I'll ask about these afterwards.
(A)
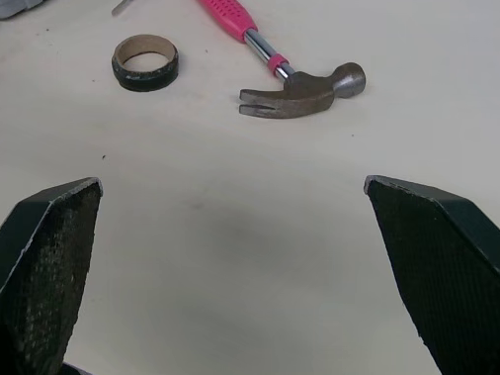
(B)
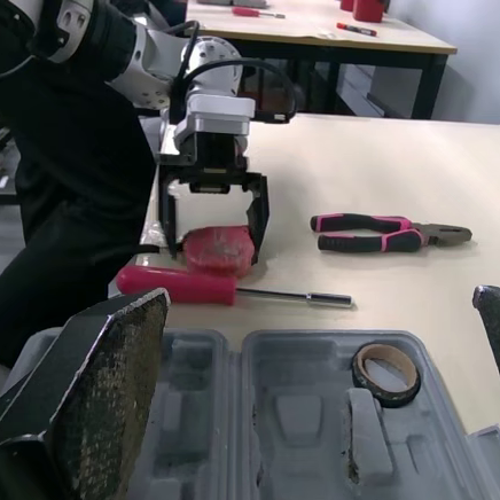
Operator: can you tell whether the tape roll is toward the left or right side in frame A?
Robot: left
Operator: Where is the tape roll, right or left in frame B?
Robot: right
